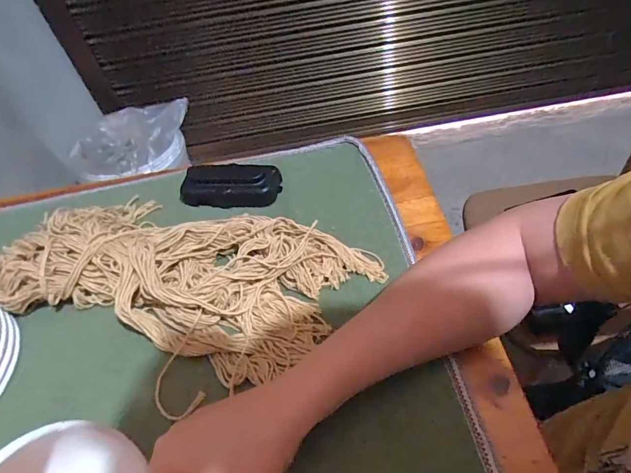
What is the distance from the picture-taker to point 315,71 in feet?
4.703

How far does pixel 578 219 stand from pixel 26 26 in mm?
1456

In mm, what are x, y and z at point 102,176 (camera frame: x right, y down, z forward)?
(-565, -162, 1082)

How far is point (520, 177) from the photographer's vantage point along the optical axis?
1500 millimetres

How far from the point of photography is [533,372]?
22.61 inches

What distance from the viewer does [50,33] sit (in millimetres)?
1241

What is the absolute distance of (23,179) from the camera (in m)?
1.112

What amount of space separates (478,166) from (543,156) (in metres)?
0.274

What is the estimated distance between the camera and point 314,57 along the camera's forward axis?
1.375 m

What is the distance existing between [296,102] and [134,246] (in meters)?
1.321

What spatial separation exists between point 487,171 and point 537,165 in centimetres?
21.1

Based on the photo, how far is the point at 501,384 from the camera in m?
0.286

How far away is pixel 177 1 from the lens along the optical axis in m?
1.272

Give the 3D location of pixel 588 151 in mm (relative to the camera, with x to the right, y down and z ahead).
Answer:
(1084, -338, 1499)

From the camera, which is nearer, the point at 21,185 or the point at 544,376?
the point at 544,376

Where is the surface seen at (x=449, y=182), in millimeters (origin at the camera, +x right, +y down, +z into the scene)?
(507, -204, 1451)

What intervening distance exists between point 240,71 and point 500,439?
1443 mm

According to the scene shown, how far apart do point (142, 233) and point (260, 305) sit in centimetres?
14.2

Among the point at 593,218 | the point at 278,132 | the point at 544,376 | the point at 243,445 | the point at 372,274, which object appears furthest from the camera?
the point at 278,132

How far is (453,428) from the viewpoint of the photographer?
266 millimetres

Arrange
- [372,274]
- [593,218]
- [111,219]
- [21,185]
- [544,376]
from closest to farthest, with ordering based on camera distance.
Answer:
[593,218], [372,274], [111,219], [544,376], [21,185]

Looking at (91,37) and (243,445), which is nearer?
(243,445)

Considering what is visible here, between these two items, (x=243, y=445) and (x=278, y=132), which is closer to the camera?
(x=243, y=445)
